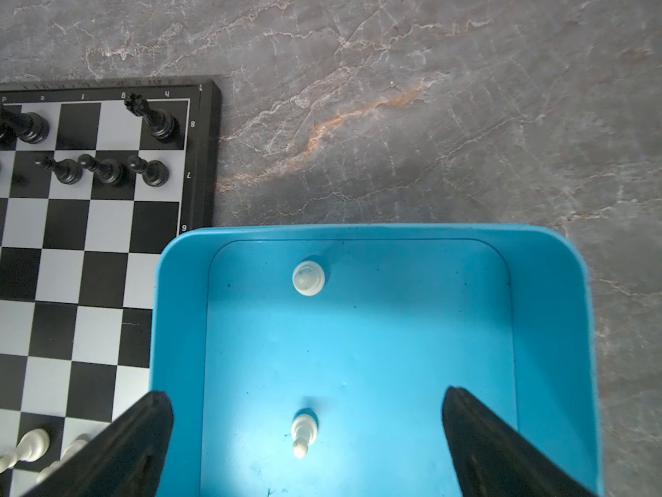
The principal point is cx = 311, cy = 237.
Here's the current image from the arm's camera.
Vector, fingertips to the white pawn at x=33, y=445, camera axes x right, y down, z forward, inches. (-6.3, 2.5, 2.9)
